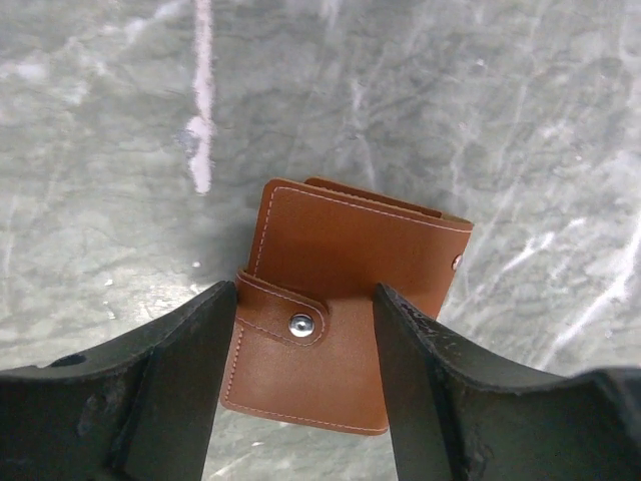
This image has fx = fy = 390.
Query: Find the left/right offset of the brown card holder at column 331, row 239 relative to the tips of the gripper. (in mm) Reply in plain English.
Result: 3 millimetres right.
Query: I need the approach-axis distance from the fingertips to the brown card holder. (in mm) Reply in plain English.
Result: About 9 millimetres along the axis.
